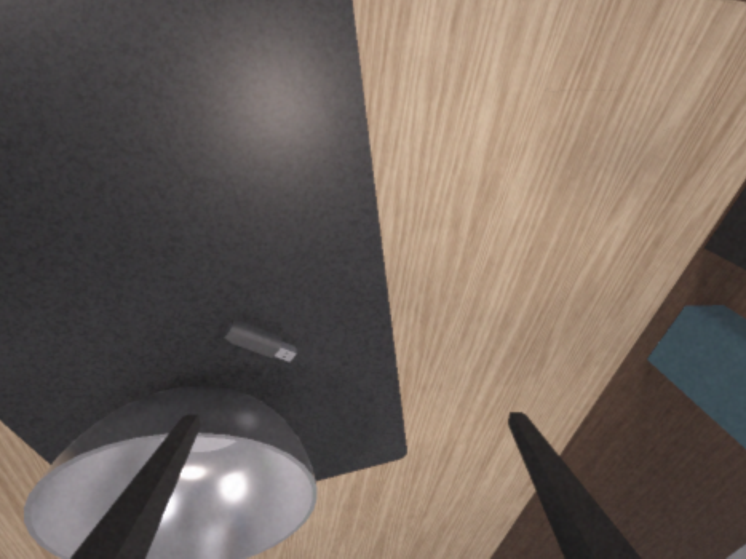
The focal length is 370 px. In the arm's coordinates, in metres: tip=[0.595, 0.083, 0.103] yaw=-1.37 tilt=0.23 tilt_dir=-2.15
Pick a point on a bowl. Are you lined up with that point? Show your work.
Bowl: at (211, 491)
Spot straight below the gripper: (319, 227)
Error right in the image ≈ -0.093 m
Error up in the image ≈ -0.202 m
Image right, in the arm's axes = (cos(yaw), sin(yaw)) = (cos(-1.37), sin(-1.37)) = (0.199, -0.980)
Image up, in the arm's axes = (-sin(yaw), cos(yaw)) = (0.980, 0.199)
Move = error right × image right + error up × image up = -0.093 × (0.199, -0.980) + (-0.202) × (0.980, 0.199) = (-0.216, 0.051) m
New position = tip + move = (0.595, 0.083) + (-0.216, 0.051) = (0.379, 0.134) m
Length of the move = √((-0.216)² + 0.051²) = 0.222 m
Lined up (within 0.02 m)? 0.222 ≥ 0.02, so no
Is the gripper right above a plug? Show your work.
Plug: at (259, 340)
Spot straight below the gripper: (319, 227)
Error right in the image ≈ -0.040 m
Error up in the image ≈ -0.067 m
Image right, in the arm's axes = (cos(yaw), sin(yaw)) = (cos(-1.37), sin(-1.37)) = (0.199, -0.980)
Image up, in the arm's axes = (-sin(yaw), cos(yaw)) = (0.980, 0.199)
Move = error right × image right + error up × image up = -0.040 × (0.199, -0.980) + (-0.067) × (0.980, 0.199) = (-0.074, 0.026) m
New position = tip + move = (0.595, 0.083) + (-0.074, 0.026) = (0.521, 0.109) m
Length of the move = √((-0.074)² + 0.026²) = 0.078 m
Lined up (within 0.02 m)? 0.078 ≥ 0.02, so no
